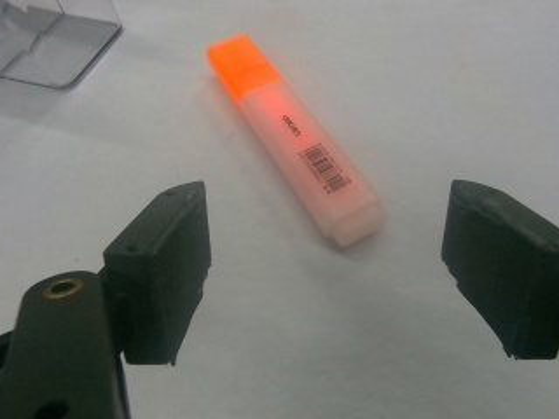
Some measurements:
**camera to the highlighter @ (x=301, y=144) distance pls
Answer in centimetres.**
15.2 centimetres

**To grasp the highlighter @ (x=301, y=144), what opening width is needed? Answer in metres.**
0.023 metres

